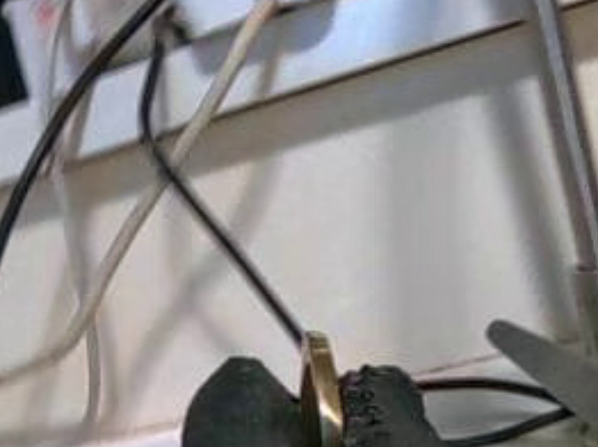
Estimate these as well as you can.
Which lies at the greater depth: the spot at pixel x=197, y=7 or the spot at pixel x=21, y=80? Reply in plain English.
Farther: the spot at pixel x=21, y=80
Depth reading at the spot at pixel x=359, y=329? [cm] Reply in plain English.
Roughly 51 cm.
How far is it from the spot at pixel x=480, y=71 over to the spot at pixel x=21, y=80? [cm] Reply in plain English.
Around 27 cm.
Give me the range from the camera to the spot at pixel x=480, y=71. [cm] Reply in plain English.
Depth: 47 cm.
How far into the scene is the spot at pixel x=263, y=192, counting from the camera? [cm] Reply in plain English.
About 51 cm.
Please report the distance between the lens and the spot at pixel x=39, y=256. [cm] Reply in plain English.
That's 54 cm.
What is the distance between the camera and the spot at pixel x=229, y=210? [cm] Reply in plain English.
Around 51 cm.
